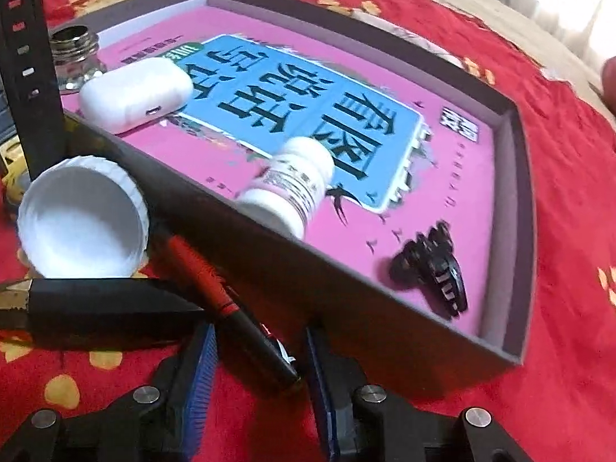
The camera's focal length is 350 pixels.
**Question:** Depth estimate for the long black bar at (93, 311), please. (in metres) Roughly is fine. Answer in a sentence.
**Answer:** The long black bar at (93, 311) is at a depth of 0.10 m.

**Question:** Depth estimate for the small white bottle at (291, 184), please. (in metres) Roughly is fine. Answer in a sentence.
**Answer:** The small white bottle at (291, 184) is at a depth of 0.12 m.

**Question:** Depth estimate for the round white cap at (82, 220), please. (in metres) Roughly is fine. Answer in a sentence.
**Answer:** The round white cap at (82, 220) is at a depth of 0.11 m.

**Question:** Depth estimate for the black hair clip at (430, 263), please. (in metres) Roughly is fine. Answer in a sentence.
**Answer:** The black hair clip at (430, 263) is at a depth of 0.12 m.

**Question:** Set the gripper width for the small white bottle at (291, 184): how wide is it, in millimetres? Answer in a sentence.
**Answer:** To fit around the small white bottle at (291, 184), the fingers should spread 23 mm.

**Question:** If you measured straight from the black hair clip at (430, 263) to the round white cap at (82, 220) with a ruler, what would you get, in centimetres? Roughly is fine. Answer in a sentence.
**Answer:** distance from the black hair clip at (430, 263) to the round white cap at (82, 220) is roughly 13 cm

